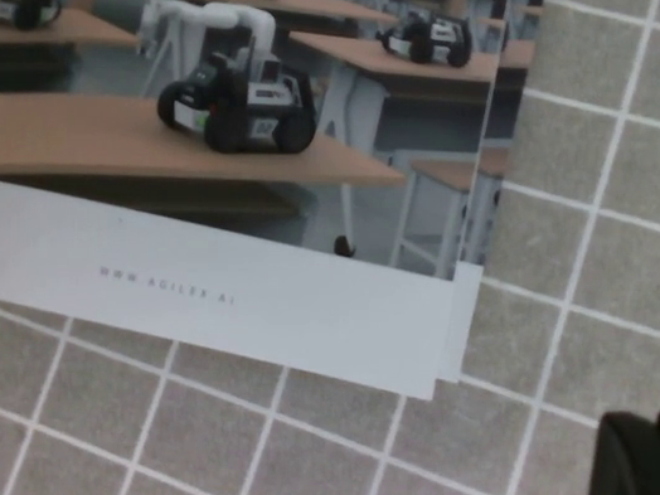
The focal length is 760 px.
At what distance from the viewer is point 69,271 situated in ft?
1.055

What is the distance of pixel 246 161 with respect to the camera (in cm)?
31.1

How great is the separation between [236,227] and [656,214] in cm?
16.5

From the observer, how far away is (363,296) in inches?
11.75

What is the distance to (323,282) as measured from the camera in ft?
0.992

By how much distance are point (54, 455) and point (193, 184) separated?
0.422 ft

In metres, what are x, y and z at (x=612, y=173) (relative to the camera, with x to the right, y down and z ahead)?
(0.112, -0.029, 0.301)

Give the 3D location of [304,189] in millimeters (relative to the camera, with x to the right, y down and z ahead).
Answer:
(-10, -23, 308)

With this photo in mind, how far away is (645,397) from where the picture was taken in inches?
11.14

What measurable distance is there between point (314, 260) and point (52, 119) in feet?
0.414

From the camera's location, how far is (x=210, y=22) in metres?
0.321

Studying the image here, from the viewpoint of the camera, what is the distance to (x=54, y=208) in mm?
323

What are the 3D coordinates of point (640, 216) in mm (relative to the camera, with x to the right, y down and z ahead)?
(120, -12, 296)

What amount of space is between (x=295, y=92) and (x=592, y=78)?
120 millimetres

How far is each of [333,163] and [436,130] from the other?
0.043 metres

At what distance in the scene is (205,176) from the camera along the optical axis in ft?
1.023

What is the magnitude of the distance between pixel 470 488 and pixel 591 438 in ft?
0.160

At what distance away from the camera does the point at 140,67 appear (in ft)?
1.057

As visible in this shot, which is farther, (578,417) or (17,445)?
(17,445)
